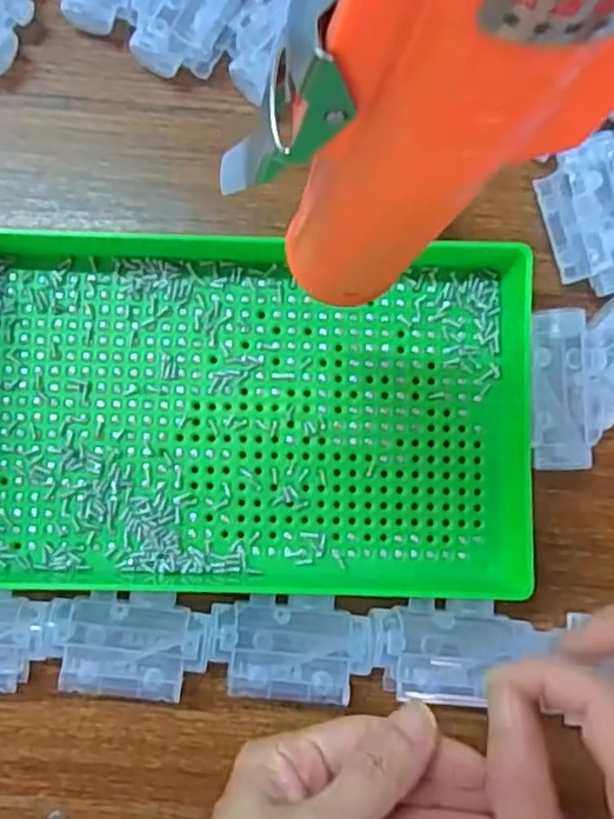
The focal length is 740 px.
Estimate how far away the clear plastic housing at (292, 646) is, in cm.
31.3
